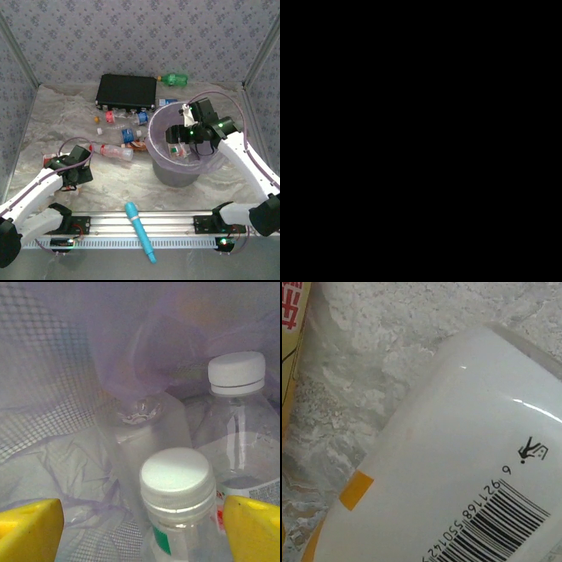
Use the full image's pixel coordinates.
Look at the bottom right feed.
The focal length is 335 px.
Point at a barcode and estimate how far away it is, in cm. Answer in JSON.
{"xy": [492, 535], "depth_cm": 7.4}
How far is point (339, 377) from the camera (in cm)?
14.7
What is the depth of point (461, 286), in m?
0.135
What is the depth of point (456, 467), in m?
0.074
